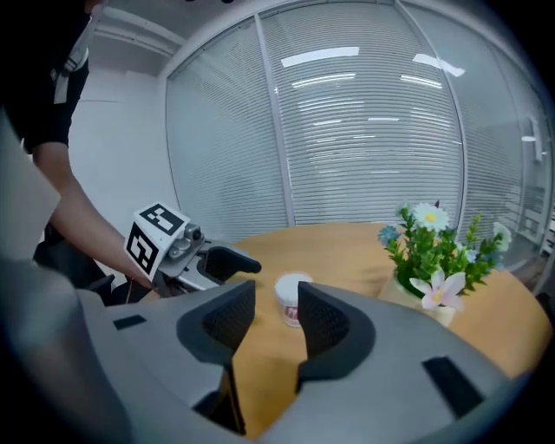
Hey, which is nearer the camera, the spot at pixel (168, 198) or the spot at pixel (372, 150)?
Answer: The spot at pixel (372, 150).
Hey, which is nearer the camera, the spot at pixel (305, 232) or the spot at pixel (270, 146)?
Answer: The spot at pixel (305, 232).
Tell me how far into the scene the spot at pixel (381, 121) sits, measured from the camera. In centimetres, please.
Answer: 45.4cm.
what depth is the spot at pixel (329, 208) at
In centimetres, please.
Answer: 68.5cm.
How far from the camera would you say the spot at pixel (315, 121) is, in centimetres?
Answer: 56.8cm.
